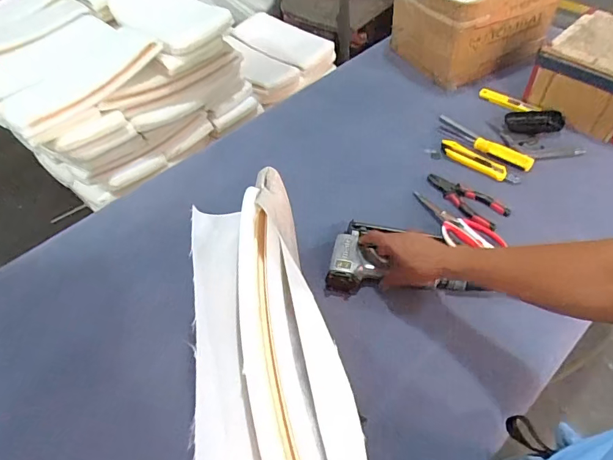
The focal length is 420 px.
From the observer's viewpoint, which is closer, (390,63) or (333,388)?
(333,388)

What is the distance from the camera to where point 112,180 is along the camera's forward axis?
1.34 m

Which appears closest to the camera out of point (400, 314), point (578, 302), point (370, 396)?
point (578, 302)

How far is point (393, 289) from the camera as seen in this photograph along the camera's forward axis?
2.218ft

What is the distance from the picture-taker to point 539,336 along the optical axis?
2.028 ft

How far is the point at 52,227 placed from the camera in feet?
6.19

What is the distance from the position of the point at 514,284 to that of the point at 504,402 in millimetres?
207

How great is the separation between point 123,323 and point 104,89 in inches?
31.89

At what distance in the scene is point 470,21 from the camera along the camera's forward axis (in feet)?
2.85

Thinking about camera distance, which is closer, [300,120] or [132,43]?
[300,120]

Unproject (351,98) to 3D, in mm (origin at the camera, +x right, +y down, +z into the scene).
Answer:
(100, -293, 943)

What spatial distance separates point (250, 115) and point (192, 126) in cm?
25.1

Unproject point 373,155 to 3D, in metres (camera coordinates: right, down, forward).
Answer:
(0.132, -0.149, 0.839)

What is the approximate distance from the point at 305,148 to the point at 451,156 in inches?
11.64

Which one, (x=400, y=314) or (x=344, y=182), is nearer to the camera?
(x=400, y=314)

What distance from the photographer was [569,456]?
360mm

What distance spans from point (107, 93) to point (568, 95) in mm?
1155

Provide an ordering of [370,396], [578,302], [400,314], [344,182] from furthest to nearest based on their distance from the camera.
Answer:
[344,182]
[400,314]
[370,396]
[578,302]

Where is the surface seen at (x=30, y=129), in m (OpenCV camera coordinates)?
(-0.750, -0.271, 1.147)

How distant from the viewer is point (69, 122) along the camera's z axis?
117.7 cm

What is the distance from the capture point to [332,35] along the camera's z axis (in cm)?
226.1

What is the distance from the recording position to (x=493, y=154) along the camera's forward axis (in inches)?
33.12

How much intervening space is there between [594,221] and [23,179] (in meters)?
2.01
